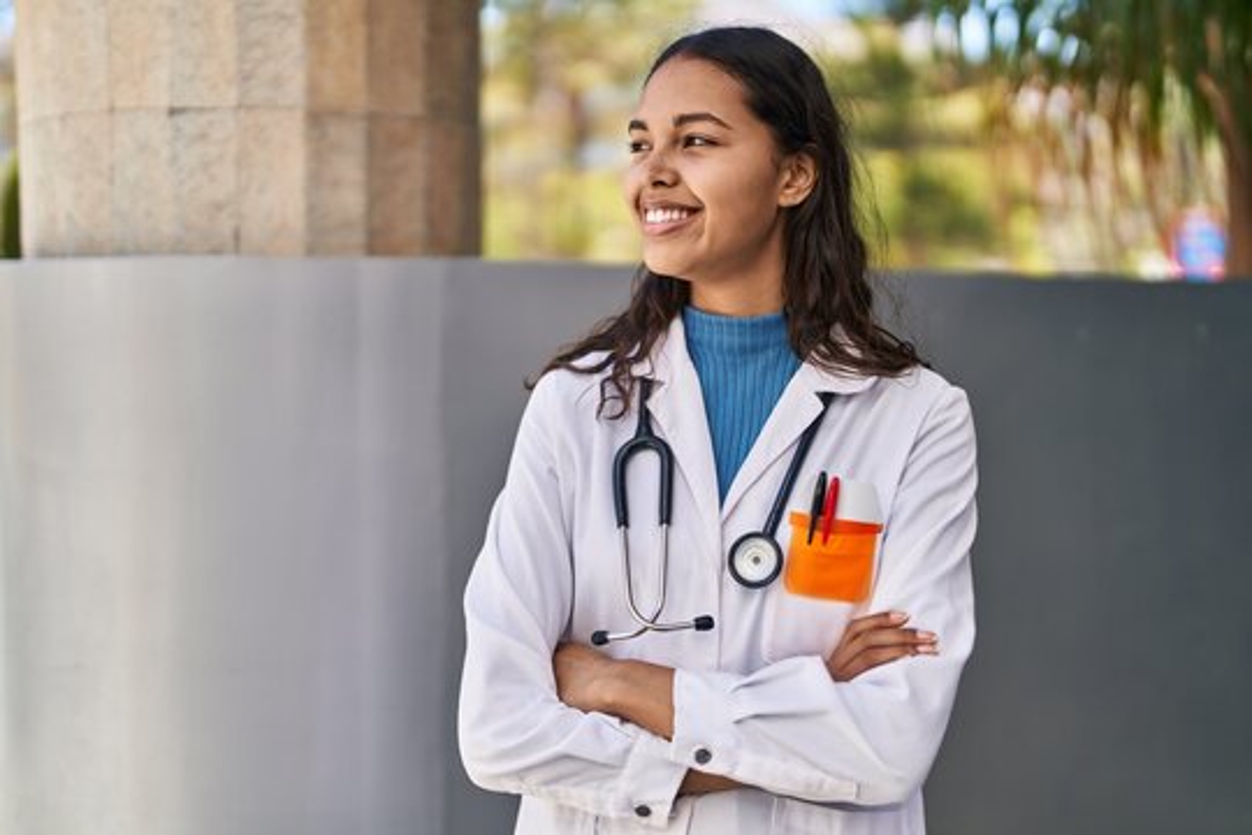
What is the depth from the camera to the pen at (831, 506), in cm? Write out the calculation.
Opposite edges: (835, 476), (824, 544)
Physical size across the view ≈ 8.2 cm
Size in pixels = √((835 - 824)² + (544 - 476)²) = 69 px
Focal length ≈ 1700 px
Depth = focal length · physical size / size in pixels = 1700 · 8.2 / 69 = 202.0 cm
